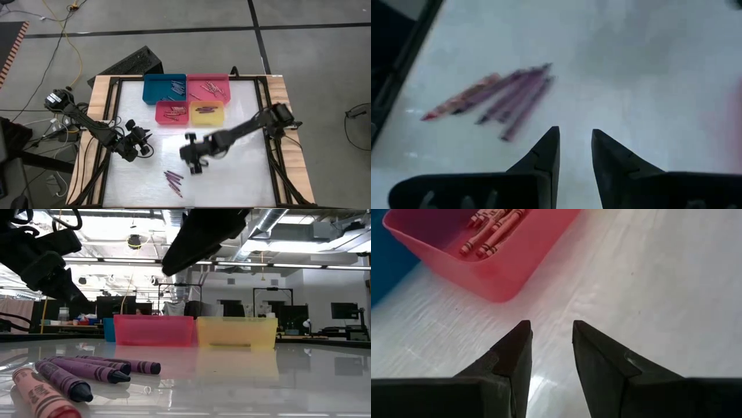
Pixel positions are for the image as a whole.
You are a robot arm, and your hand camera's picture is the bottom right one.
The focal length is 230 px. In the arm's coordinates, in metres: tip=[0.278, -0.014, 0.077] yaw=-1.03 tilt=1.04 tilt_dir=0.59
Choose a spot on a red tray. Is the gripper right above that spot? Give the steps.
Red tray: pixel (493, 240)
Going straight down, the gripper lands at: (552, 383)
Offset right in the image ~ -0.056 m
Offset up in the image ~ 0.148 m
Image right, in the arm's axes = (cos(yaw), sin(yaw)) = (cos(-1.03), sin(-1.03)) = (0.515, -0.857)
Image up, in the arm's axes = (-sin(yaw), cos(yaw)) = (0.857, 0.515)
Move = offset right * image right + offset up * image up = -0.056 * (0.515, -0.857) + 0.148 * (0.857, 0.515) = (0.098, 0.124) m
New position = tip + move = (0.278, -0.014) + (0.098, 0.124) = (0.376, 0.110) m
Distance to move = sqrt(0.098**2 + 0.124**2) = 0.158 m
Lined up (within 0.02 m)? 0.158 >= 0.02, so no
